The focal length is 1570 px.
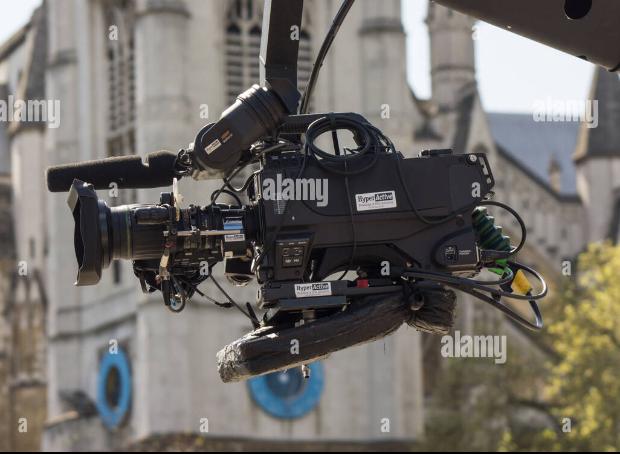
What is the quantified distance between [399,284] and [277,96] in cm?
85

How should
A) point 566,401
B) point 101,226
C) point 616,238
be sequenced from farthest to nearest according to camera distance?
point 616,238, point 566,401, point 101,226

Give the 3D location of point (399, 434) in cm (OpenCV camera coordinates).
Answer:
(212, 491, 3714)

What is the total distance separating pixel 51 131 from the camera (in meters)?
41.2

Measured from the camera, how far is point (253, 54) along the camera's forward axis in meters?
38.6

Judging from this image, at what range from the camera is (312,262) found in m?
5.78

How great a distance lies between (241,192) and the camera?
6.02 meters

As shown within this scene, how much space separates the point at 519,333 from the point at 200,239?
36.7 m

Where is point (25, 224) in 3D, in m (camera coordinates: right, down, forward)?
(-8.51, -0.08, 46.77)

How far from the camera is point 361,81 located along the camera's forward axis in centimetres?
3884

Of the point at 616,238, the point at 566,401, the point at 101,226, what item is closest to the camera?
the point at 101,226

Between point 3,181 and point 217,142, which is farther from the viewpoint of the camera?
point 3,181

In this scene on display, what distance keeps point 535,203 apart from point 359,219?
42741 mm

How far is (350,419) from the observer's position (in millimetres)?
37318

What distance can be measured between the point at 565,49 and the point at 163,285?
187 centimetres

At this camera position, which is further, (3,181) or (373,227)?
(3,181)

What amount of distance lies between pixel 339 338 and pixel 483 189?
0.77 meters

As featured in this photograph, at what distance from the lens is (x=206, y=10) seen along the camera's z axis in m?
38.5

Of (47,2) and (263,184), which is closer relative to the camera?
(263,184)

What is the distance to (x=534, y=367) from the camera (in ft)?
130

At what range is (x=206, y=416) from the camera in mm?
36161

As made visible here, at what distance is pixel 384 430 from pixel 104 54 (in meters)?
12.6

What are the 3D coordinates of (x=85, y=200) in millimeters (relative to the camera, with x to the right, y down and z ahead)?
(-813, -95, 5672)
